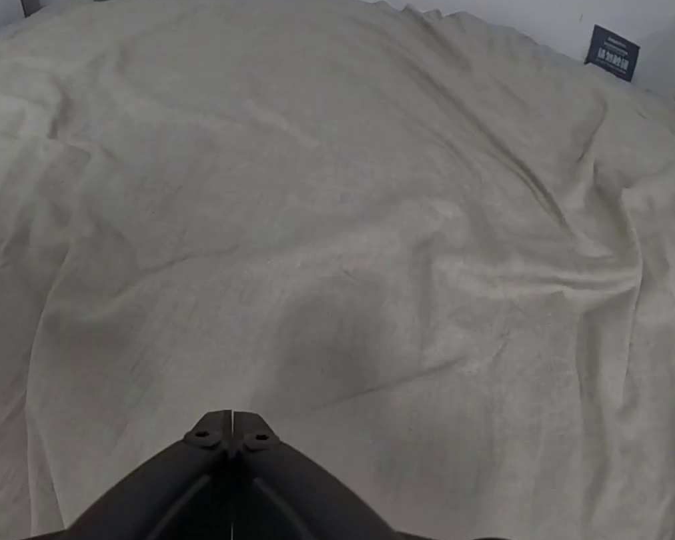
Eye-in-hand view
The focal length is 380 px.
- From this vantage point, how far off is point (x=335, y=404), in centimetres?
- The camera is separated from point (x=335, y=404) by 17.0 centimetres.
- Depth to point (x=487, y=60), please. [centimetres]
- Measured from the camera, point (x=487, y=60) is 52.6 centimetres away.
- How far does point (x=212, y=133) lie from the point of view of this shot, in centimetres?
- Seen from the camera, point (x=212, y=133) lies at a depth of 28.5 centimetres.
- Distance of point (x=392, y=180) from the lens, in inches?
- Point (x=392, y=180) has a depth from the camera of 10.9 inches.
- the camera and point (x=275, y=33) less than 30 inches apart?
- Yes
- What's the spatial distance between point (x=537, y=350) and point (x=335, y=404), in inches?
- The distance separating point (x=537, y=350) and point (x=335, y=404) is roughly 4.9 inches.
